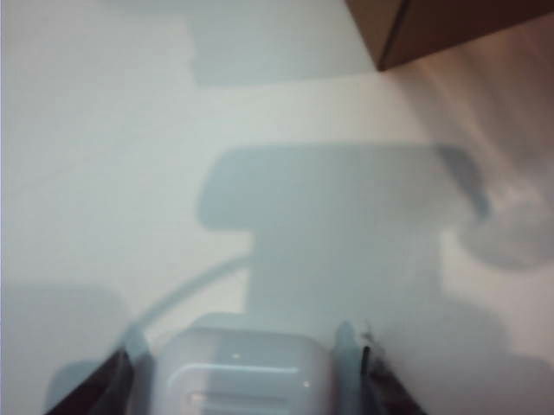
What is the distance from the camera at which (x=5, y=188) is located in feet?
0.382

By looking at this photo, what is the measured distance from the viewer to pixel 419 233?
0.112 m

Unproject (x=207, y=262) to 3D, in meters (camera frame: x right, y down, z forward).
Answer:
(-0.022, 0.015, 0.111)

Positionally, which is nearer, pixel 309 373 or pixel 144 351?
pixel 309 373

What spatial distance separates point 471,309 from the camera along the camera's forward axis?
108mm

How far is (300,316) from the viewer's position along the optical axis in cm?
10.8

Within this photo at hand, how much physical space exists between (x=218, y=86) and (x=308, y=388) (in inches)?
3.48

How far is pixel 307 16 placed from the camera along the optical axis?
0.125 metres

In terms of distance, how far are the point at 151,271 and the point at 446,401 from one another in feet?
0.284

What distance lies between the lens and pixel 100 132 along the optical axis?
4.69 inches

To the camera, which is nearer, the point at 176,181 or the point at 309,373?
the point at 309,373

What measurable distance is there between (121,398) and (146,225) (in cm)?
4.5

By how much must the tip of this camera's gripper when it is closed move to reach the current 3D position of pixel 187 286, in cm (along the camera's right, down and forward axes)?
(-1.8, -1.6, 1.5)

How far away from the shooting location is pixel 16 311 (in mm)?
110

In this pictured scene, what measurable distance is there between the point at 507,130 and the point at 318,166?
0.057 meters

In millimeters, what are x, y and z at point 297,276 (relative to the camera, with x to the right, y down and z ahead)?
(4, 19, 110)

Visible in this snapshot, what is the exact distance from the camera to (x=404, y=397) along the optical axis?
0.264 feet

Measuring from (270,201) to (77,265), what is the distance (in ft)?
0.189

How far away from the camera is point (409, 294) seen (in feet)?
0.356

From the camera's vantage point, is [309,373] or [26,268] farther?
[26,268]

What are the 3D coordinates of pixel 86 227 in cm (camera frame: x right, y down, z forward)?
(-5.7, 0.6, 11.4)

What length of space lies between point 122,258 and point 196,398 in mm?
48

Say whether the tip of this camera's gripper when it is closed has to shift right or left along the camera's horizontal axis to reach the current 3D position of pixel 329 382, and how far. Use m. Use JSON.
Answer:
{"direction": "right", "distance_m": 0.020}

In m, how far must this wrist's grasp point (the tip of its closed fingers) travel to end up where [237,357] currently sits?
0.012
